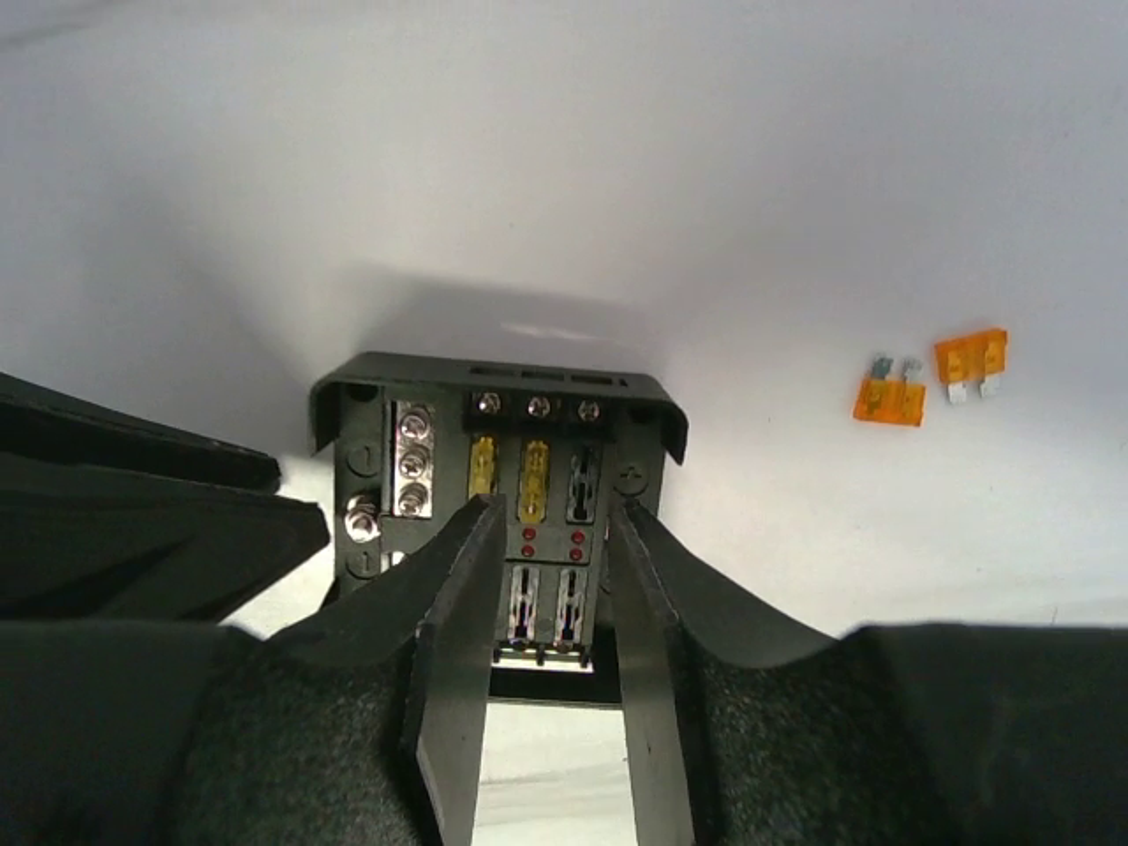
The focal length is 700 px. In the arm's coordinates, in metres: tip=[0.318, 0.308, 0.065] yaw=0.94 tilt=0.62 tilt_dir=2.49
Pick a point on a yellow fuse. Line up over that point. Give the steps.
Yellow fuse: pixel (534, 467)
Where the gripper would land: (545, 476)
Error right in the image ≈ -0.003 m
Error up in the image ≈ 0.002 m
Image right, in the arm's axes = (cos(yaw), sin(yaw)) = (cos(0.94), sin(0.94)) = (0.590, 0.808)
Image up, in the arm's axes = (-sin(yaw), cos(yaw)) = (-0.808, 0.590)
Move = error right × image right + error up × image up = -0.003 × (0.590, 0.808) + 0.002 × (-0.808, 0.590) = (-0.003, -0.001) m
Target = tip + move = (0.318, 0.308) + (-0.003, -0.001) = (0.315, 0.307) m
Length of the move = √((-0.003)² + (-0.001)²) = 0.003 m
Already lined up (within 0.02 m)? 0.003 < 0.02, so yes
